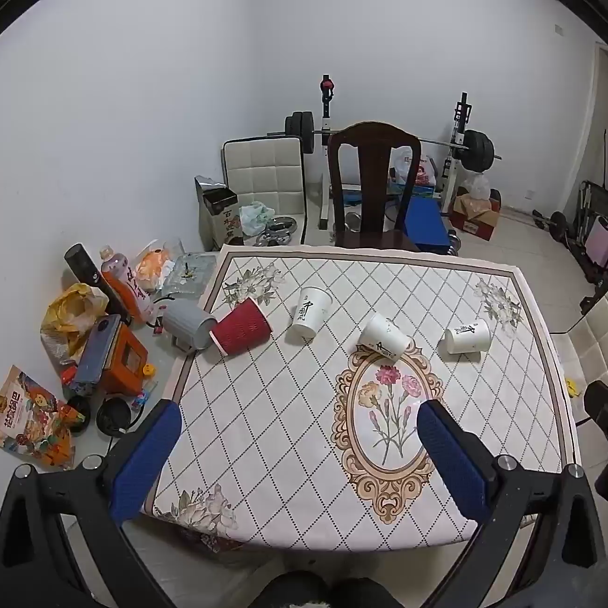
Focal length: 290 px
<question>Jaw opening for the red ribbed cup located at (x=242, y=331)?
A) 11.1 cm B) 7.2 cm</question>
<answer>A</answer>
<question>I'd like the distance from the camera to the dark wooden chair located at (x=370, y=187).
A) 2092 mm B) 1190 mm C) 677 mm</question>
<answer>B</answer>
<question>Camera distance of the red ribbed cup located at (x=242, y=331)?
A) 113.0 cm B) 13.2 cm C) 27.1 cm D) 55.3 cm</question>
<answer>D</answer>
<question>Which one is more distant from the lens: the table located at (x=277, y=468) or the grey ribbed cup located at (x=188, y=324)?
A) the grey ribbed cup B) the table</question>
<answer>A</answer>
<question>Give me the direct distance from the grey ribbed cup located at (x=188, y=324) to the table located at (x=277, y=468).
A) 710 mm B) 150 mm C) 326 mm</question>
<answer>C</answer>
